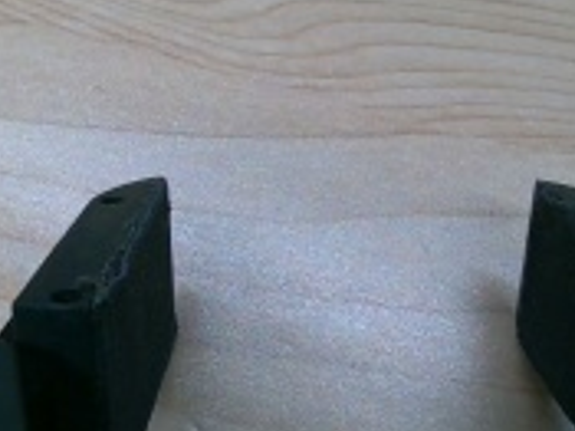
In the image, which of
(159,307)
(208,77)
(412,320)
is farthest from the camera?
(208,77)

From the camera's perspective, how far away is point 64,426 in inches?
2.71

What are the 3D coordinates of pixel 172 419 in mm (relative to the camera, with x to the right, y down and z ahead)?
(-16, 29, 101)

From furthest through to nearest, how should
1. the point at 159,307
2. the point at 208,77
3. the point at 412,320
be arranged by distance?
the point at 208,77 → the point at 412,320 → the point at 159,307

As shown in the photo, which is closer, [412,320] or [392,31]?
[412,320]

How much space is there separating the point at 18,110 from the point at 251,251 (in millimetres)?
51

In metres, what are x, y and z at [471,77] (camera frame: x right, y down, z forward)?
(0.034, -0.025, 0.131)

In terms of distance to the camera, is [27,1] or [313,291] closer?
[313,291]

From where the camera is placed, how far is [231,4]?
0.140 meters

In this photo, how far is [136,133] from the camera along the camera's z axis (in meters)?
0.125

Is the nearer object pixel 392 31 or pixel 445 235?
pixel 445 235

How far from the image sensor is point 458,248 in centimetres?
11.4

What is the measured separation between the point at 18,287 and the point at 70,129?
30mm

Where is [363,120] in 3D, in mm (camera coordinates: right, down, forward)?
(13, -17, 126)

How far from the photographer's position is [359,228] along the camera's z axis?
4.55 inches

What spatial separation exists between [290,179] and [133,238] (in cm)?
4.6

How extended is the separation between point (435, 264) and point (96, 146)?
2.38 inches

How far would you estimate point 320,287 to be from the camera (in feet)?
0.363

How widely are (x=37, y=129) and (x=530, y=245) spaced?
84 millimetres

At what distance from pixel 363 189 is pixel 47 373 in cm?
6.6

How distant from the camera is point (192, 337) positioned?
107 mm

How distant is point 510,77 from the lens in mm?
131

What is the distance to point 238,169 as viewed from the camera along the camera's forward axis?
12.1cm
